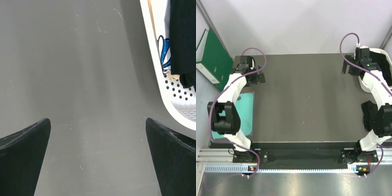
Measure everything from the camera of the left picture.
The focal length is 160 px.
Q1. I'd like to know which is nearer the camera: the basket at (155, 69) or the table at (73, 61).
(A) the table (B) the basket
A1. B

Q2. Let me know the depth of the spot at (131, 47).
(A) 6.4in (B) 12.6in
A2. B

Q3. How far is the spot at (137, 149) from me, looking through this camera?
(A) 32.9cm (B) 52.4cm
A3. A

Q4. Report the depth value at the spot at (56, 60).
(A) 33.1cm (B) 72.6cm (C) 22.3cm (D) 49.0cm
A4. A

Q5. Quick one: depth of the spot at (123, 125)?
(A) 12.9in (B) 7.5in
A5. A

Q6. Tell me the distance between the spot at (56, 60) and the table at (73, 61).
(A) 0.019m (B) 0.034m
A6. B

